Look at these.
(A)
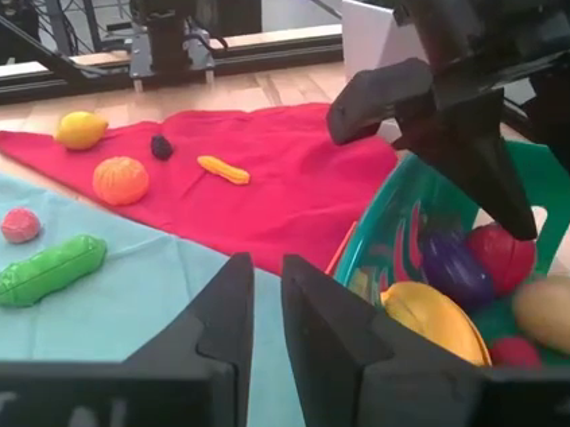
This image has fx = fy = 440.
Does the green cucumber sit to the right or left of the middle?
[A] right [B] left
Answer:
B
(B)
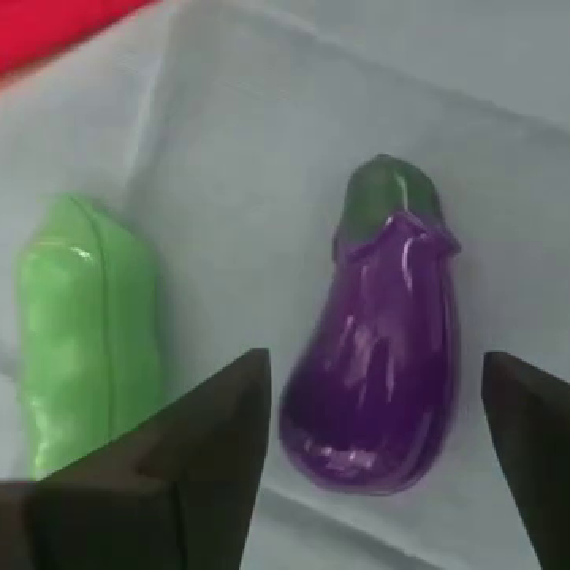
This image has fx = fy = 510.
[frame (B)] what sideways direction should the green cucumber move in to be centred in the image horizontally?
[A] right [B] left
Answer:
A
